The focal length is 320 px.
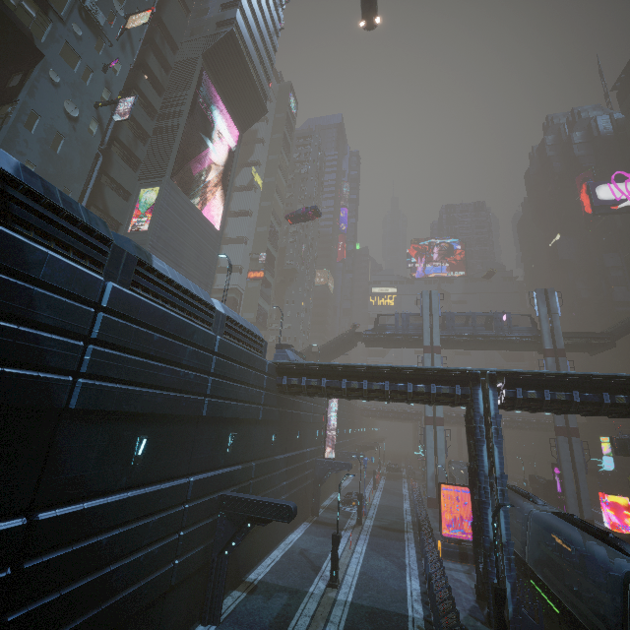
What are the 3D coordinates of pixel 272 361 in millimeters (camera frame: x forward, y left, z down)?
(21078, 2865, 3129)

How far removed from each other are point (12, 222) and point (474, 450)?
2177 cm

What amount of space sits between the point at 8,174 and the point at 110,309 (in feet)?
12.5

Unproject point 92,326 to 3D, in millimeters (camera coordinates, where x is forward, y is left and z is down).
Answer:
(8805, 6232, 316)

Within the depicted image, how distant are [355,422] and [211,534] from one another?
4870cm

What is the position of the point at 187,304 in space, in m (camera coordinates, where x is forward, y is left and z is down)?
(13.20, 5.34, -0.43)

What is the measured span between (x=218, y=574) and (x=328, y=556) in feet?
32.9

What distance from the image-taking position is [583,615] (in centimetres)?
1314

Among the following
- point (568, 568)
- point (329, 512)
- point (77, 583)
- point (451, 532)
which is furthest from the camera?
point (329, 512)

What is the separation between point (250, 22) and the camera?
3572 cm

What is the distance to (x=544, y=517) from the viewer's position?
56.4ft

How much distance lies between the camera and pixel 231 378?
15.8 metres

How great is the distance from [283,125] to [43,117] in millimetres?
60352

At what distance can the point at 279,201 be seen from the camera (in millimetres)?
68125

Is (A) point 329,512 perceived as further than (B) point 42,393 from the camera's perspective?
Yes

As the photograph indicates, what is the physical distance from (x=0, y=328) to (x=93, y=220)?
420cm

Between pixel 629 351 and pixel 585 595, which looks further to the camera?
pixel 629 351

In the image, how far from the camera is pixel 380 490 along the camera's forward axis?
43.9 metres

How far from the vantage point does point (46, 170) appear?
19219mm

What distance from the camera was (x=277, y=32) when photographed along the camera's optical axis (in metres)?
43.9

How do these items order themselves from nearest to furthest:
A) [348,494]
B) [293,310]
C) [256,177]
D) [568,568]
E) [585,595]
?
[568,568] → [585,595] → [348,494] → [256,177] → [293,310]

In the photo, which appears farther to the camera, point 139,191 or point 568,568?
point 139,191

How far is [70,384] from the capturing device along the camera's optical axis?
8062 mm
